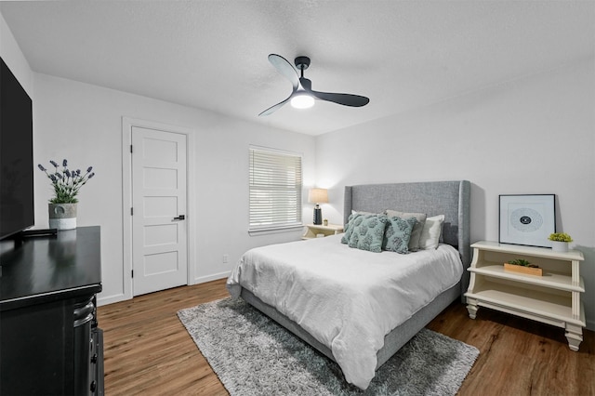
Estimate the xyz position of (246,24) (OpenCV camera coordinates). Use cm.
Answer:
(-36, -125, 183)

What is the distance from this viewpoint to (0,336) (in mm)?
648

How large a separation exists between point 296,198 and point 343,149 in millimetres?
1267

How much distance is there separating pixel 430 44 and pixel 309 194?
3037mm

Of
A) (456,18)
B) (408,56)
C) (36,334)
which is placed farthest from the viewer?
(408,56)

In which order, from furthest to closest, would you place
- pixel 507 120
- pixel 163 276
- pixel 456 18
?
pixel 163 276
pixel 507 120
pixel 456 18

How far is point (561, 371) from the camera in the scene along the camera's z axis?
179cm

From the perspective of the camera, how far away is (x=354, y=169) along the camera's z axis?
430 cm

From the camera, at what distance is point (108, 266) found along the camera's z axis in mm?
2922

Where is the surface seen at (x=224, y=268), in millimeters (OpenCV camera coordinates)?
(-1101, 1059, 3834)

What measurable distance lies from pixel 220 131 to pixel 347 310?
3123mm

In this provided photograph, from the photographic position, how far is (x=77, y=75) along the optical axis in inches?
102

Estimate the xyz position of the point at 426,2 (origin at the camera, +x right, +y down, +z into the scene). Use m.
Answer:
(0.82, -1.25, 1.63)

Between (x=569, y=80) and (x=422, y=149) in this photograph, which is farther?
(x=422, y=149)

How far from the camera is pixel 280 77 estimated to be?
2.61 metres

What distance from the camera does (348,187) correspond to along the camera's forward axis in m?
4.17

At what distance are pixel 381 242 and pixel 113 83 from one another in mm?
3349

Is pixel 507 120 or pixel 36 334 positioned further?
pixel 507 120

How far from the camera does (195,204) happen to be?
354 cm

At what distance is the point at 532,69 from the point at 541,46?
467 mm

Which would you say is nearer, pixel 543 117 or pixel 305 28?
pixel 305 28

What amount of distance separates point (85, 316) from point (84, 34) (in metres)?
2.19

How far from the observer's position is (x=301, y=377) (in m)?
1.72
